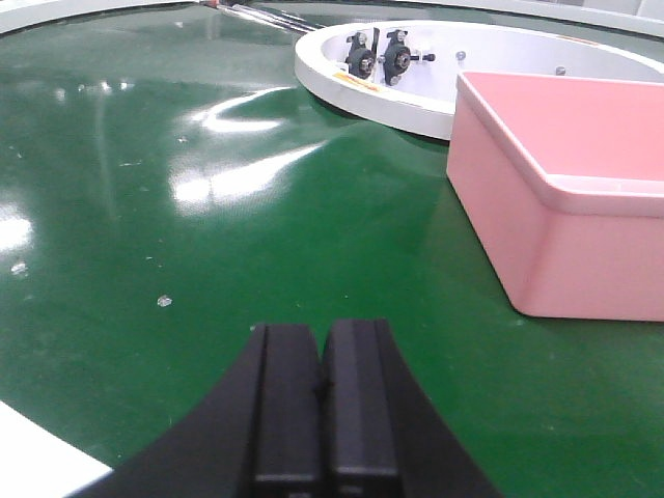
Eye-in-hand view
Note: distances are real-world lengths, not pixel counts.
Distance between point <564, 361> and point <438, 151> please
30.5 cm

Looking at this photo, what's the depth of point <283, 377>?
9.7 cm

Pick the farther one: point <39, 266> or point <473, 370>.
Point <39, 266>

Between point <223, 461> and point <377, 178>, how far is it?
44.5 cm

